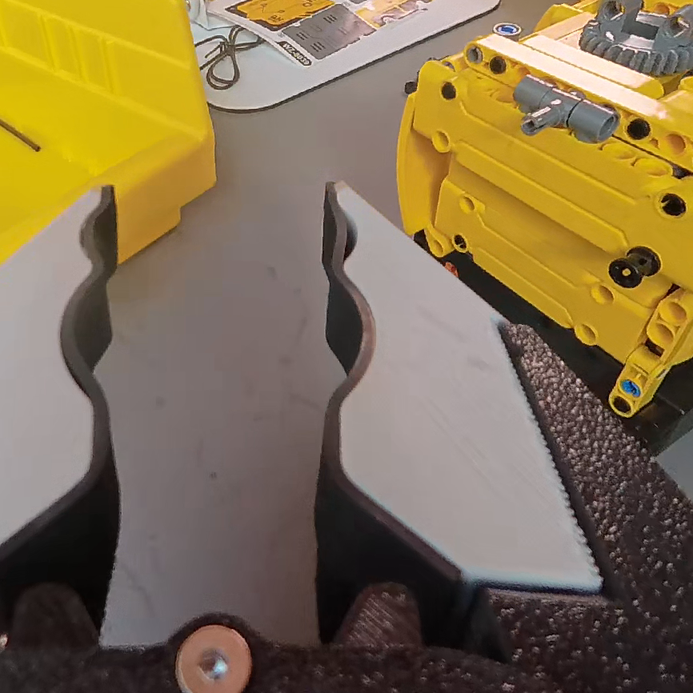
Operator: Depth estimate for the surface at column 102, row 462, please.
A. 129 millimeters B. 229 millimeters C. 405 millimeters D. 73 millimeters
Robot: D. 73 millimeters
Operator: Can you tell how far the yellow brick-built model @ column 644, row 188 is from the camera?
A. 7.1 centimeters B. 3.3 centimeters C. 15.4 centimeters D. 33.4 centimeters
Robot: C. 15.4 centimeters
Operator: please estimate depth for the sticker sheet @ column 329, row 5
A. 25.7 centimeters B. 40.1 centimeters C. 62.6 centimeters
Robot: B. 40.1 centimeters
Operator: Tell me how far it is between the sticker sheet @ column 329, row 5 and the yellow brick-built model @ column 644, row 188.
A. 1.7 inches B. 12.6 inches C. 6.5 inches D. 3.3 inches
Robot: B. 12.6 inches
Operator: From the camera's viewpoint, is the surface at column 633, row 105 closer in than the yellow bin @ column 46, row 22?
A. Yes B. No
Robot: A. Yes
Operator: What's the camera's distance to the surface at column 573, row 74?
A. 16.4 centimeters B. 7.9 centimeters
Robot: A. 16.4 centimeters
